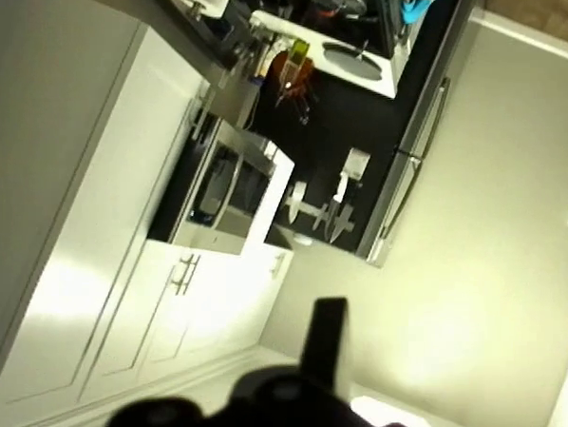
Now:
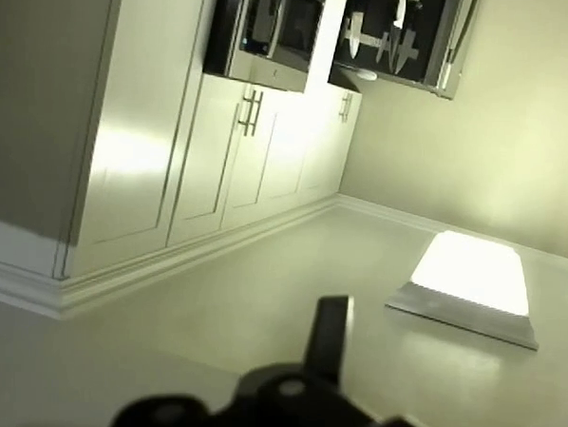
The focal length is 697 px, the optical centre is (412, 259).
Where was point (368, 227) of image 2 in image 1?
hidden
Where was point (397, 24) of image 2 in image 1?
[337, 198]
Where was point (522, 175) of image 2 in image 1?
[440, 348]
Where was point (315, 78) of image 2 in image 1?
[252, 240]
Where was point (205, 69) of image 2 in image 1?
[149, 236]
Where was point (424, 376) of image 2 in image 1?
out of view
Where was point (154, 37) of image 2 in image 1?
[107, 209]
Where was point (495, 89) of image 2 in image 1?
[422, 264]
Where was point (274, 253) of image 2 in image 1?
hidden
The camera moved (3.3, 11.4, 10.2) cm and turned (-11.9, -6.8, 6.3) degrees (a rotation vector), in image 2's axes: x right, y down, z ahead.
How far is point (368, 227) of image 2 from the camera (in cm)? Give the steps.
In image 1: hidden, so can't triangulate
Estimated depth: about 387.4 cm
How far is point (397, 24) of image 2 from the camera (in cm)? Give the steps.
In image 1: (337, 198)
Lens distortion: small
Corrected for the turn = (337, 198) rotated by (11.9, 6.8, -6.3) degrees = (404, 53)
Parallax in y = 53 - 24 = 29 px
Pixels from centre = 53 - 259 = -206 px
Depth = (focal length * move down - pixels from centre * move ahead) / parallax = (697 * 11.4 - (-206) * 10.2) / 29 = (7945.8 - (-2101.2)) / 29 = 10047 / 29 = 346.4 cm
